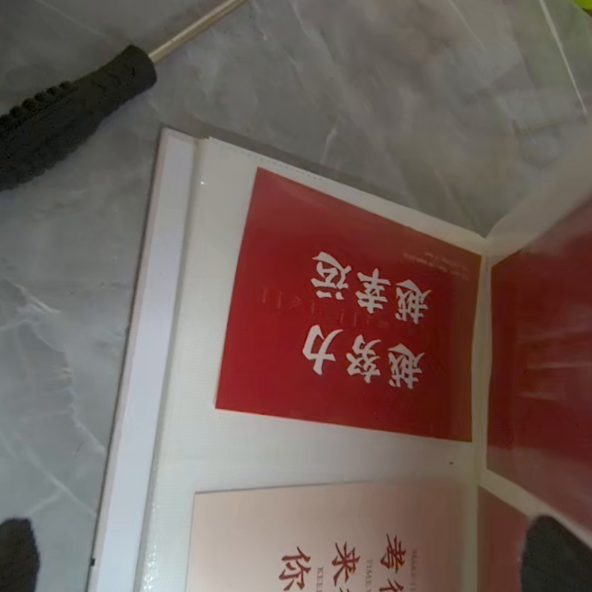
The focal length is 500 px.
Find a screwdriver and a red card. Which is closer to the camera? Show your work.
Screwdriver: pixel (52, 121), depth ~ 16.6 cm
Red card: pixel (340, 270), depth ~ 23.7 cm
Comparison: 16.6 < 23.7
Closer to the camera: screwdriver
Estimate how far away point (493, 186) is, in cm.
30.6
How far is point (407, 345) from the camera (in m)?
0.254
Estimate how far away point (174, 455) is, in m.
0.192
